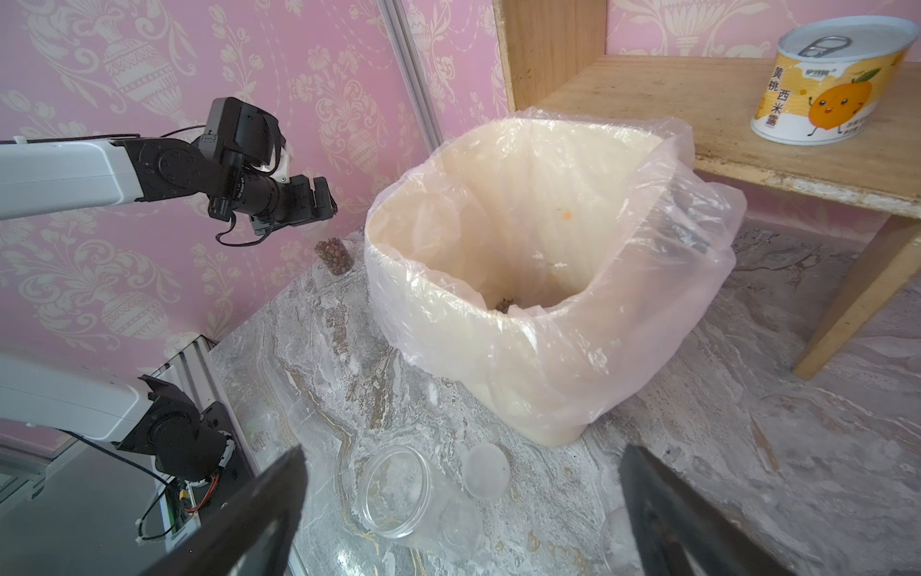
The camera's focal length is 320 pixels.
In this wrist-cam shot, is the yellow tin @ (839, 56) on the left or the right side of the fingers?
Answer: right
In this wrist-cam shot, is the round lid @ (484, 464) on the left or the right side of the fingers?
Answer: right
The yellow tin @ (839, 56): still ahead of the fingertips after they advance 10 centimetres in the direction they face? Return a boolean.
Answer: true
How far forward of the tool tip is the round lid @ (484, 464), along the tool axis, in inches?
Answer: 7.4
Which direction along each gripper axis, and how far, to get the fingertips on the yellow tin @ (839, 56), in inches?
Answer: 10.7 right; 4.7 up; 8.5 forward
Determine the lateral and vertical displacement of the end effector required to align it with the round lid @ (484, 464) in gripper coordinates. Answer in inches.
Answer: 1.0 right; 10.3 down
